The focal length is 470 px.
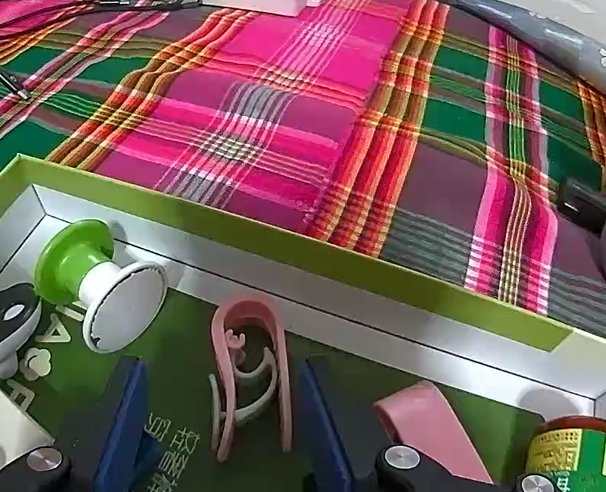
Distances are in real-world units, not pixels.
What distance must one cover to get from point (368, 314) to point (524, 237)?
0.090 meters

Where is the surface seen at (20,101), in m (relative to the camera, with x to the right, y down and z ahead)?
(-0.162, -0.088, 0.228)

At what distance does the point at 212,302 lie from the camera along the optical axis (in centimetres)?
15.7

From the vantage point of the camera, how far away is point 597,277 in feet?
0.581

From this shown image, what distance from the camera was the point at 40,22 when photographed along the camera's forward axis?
29.7 cm

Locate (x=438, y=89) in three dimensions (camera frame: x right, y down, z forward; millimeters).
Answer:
(83, -91, 259)

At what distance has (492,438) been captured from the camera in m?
0.135

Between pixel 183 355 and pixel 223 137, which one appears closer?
pixel 183 355

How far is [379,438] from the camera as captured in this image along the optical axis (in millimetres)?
87

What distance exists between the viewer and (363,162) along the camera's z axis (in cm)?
20.5

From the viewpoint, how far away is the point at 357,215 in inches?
7.51

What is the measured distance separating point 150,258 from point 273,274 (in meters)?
0.048

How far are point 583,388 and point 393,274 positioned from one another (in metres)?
0.087

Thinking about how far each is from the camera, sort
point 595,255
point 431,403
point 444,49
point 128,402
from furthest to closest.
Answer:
point 444,49 → point 595,255 → point 431,403 → point 128,402

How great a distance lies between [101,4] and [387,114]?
0.814 ft

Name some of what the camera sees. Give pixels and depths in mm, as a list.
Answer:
- woven plaid cloth (267, 123): 216 mm
- pink clip (248, 374): 138 mm

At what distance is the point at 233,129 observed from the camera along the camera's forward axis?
21.6 cm
